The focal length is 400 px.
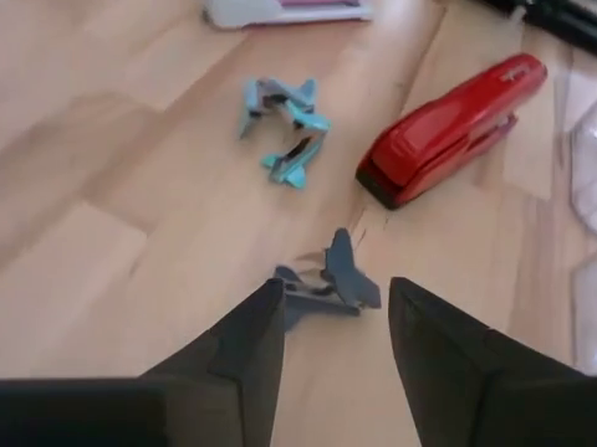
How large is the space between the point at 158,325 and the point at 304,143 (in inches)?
5.57

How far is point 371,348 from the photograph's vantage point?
206 millimetres

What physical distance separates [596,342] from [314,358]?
7.27 inches

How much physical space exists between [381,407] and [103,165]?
19.5 cm

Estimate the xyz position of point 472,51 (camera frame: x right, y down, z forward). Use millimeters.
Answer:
(180, -179, 416)

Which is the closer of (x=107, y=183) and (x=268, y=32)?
(x=107, y=183)

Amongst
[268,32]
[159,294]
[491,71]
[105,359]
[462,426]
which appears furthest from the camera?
[268,32]

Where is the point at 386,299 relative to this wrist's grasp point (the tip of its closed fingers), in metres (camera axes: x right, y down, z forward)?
(0.037, 0.023, 0.115)

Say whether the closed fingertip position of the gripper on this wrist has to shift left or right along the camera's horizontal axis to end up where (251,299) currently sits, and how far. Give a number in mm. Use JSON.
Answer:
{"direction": "left", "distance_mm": 22}

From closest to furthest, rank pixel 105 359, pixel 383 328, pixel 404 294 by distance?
pixel 404 294 → pixel 105 359 → pixel 383 328

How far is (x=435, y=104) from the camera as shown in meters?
0.254

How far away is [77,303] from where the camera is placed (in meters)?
0.183

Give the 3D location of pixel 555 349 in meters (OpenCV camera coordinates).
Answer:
(0.152, 0.075, 0.235)

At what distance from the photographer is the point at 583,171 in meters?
0.344

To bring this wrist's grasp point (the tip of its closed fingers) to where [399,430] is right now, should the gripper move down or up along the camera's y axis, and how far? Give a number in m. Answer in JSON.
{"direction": "down", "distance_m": 0.078}

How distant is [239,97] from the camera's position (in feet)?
0.937

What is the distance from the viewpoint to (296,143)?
0.275 metres

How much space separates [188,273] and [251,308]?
0.426 feet

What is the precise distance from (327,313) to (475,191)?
0.519ft

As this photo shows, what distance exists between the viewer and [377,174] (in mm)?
257

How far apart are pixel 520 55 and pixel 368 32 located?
0.468 feet

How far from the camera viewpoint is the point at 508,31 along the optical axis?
46.7 centimetres

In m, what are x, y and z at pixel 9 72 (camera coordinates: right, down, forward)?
(-0.176, -0.092, 0.246)

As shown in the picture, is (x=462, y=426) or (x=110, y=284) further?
(x=110, y=284)

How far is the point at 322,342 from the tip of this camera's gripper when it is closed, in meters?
0.101

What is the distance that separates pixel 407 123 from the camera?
0.246 metres

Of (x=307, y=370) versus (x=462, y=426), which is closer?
(x=462, y=426)
